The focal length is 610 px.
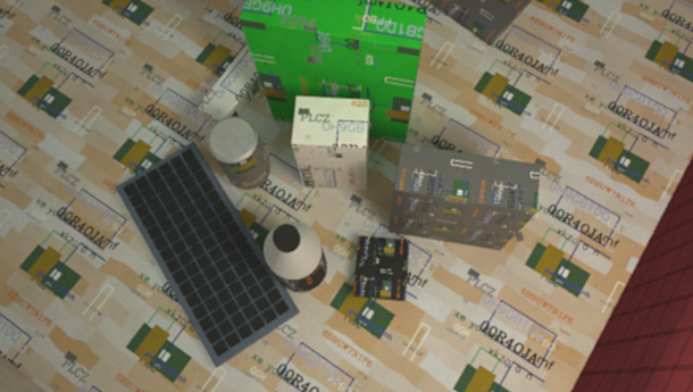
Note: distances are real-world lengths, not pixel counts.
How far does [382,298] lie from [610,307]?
0.315m

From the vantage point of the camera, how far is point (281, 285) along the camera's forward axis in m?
0.848

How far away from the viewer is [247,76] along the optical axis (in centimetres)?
92.1

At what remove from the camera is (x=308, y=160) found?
2.605 feet

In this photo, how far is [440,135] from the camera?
0.921 m

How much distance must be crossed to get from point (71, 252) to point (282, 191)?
0.311 metres

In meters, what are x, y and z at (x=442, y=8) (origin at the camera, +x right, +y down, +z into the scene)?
(0.156, -0.304, 0.976)

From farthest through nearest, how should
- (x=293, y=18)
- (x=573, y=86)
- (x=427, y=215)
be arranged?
1. (x=573, y=86)
2. (x=427, y=215)
3. (x=293, y=18)

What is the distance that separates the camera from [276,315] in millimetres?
837

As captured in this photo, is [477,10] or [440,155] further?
[477,10]

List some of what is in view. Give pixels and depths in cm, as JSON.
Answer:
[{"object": "bottle", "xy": [295, 256], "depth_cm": 70.4}, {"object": "box", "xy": [332, 142], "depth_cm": 73.9}]

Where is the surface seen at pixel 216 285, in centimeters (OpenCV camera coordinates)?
(-17.8, 12.3, 84.8)

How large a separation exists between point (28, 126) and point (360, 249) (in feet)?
1.795

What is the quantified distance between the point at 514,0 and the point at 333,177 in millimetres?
427

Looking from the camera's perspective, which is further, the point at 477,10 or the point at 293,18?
the point at 477,10

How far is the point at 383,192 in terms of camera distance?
89.7 cm

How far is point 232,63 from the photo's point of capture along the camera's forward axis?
0.930 meters

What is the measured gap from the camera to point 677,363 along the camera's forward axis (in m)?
0.753
